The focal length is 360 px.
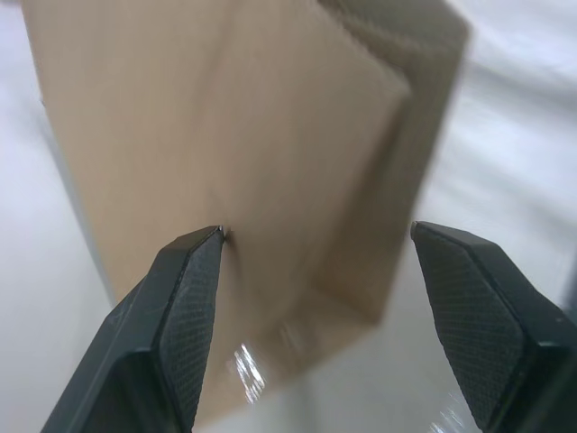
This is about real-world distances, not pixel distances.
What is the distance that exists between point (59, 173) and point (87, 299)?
0.093 m

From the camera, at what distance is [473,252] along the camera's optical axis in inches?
2.90

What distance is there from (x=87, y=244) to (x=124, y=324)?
0.133m

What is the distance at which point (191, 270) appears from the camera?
0.073 m

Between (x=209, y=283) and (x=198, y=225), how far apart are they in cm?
2.7

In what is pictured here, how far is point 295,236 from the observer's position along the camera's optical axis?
8.6 centimetres

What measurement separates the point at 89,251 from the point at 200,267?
121 millimetres

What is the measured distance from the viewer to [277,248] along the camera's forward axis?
0.291 ft

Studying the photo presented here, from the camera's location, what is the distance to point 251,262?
0.094 m

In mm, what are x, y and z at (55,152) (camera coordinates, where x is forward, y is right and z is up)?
(218, -144, 42)

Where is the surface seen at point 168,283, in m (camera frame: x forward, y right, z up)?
(0.066, -0.022, -0.012)

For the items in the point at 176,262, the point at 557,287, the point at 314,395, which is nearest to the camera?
the point at 176,262

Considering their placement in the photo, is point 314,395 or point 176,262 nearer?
point 176,262

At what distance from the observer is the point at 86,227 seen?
0.181 m

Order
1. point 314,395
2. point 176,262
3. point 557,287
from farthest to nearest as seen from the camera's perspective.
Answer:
point 557,287, point 314,395, point 176,262

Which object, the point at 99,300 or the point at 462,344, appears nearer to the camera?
the point at 462,344

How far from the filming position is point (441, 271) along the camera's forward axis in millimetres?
85

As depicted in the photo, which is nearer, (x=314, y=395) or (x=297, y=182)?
(x=297, y=182)

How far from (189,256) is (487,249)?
0.206ft

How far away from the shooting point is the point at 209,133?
0.095 meters

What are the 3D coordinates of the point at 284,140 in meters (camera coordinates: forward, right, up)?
(0.080, -0.001, 0.018)

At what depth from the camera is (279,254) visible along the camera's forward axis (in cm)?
8.9

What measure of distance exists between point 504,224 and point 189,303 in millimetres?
194
